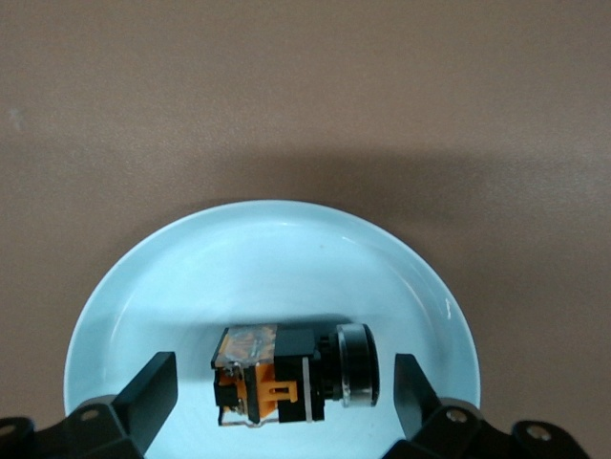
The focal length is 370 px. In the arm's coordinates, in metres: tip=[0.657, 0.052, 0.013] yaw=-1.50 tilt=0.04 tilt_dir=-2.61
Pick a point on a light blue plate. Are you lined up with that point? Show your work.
Light blue plate: pixel (253, 262)
Where the gripper would land: (285, 373)
Error right in the picture: about -0.013 m
Error up in the picture: about 0.049 m
Picture right, in the arm's axes = (cos(yaw), sin(yaw)) = (cos(-1.50), sin(-1.50)) = (0.071, -0.997)
Picture up, in the arm's axes = (-sin(yaw), cos(yaw)) = (0.997, 0.071)
Move = error right * picture right + error up * picture up = -0.013 * (0.071, -0.997) + 0.049 * (0.997, 0.071) = (0.048, 0.016) m
Target = tip + move = (0.657, 0.052) + (0.048, 0.016) = (0.705, 0.068) m
Distance to move = sqrt(0.048^2 + 0.016^2) = 0.051 m
Lined up (within 0.02 m)? 0.051 >= 0.02, so no
